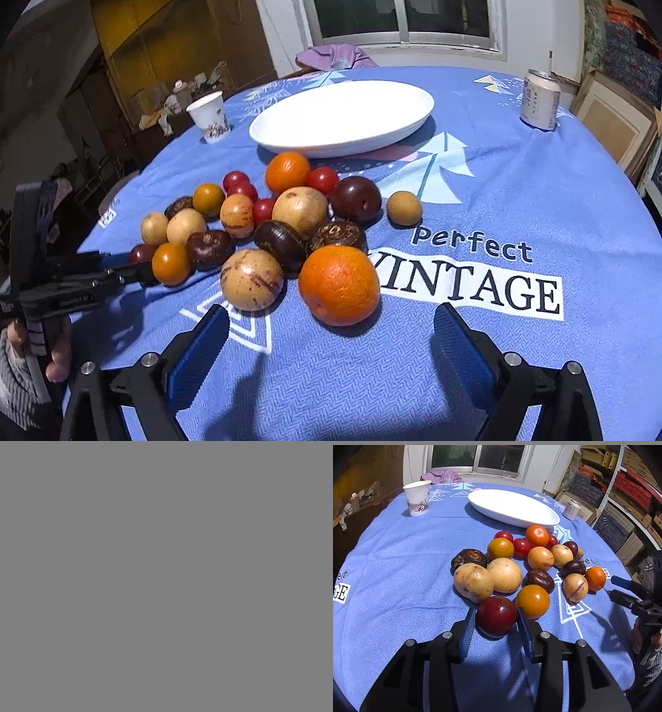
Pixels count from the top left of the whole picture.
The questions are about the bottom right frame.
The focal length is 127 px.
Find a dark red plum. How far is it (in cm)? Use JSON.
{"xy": [496, 616], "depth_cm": 10.0}
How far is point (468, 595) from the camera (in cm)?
12.3
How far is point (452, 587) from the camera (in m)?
0.14
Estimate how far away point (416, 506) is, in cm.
21.8
